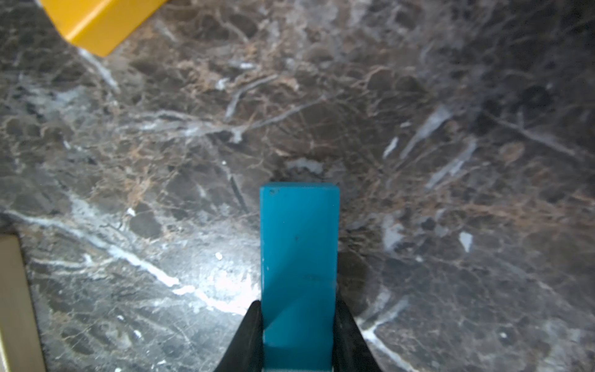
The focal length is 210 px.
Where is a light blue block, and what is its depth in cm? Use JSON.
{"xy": [298, 207], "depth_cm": 7.5}
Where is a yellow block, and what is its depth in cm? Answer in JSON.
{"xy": [94, 24], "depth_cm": 7.3}
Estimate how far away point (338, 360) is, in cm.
8.0
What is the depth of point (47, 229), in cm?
10.6
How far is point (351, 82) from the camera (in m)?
0.082
